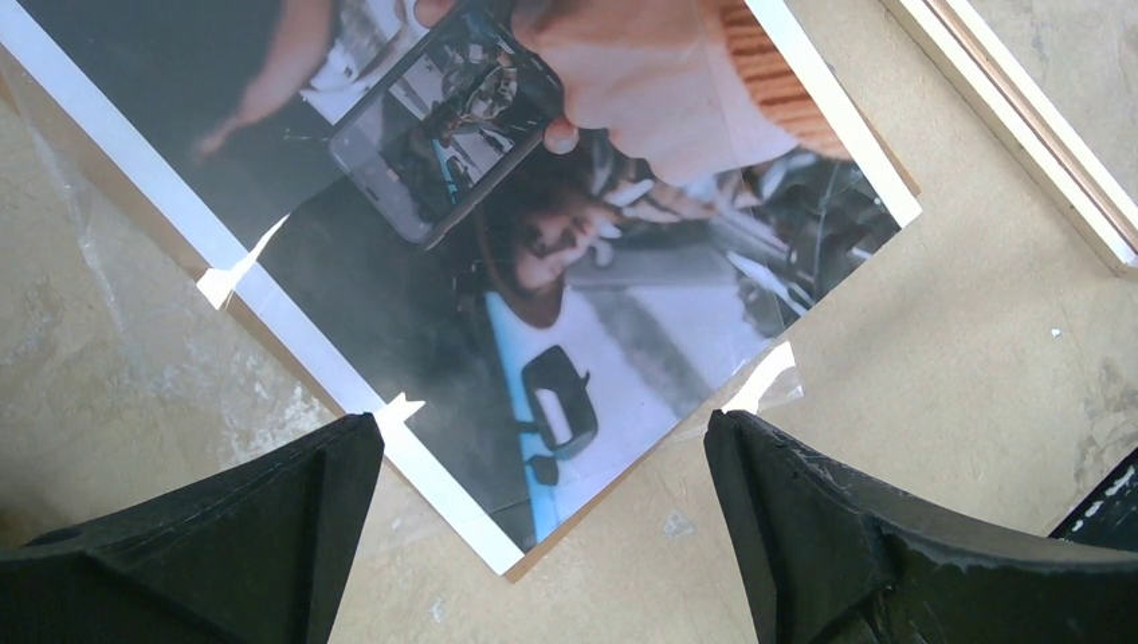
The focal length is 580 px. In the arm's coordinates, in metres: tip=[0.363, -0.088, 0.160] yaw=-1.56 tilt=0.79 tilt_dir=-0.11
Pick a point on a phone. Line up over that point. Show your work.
Phone: pixel (448, 121)
Going straight down, the gripper lands at: (526, 364)
Error right in the image ≈ -0.037 m
Error up in the image ≈ 0.117 m
Image right, in the arm's axes = (cos(yaw), sin(yaw)) = (cos(-1.56), sin(-1.56)) = (0.011, -1.000)
Image up, in the arm's axes = (-sin(yaw), cos(yaw)) = (1.000, 0.011)
Move = error right * image right + error up * image up = -0.037 * (0.011, -1.000) + 0.117 * (1.000, 0.011) = (0.117, 0.038) m
New position = tip + move = (0.363, -0.088) + (0.117, 0.038) = (0.480, -0.050) m
Distance to move = sqrt(0.117^2 + 0.038^2) = 0.123 m
Lined up already (within 0.02 m)? 0.123 >= 0.02, so no
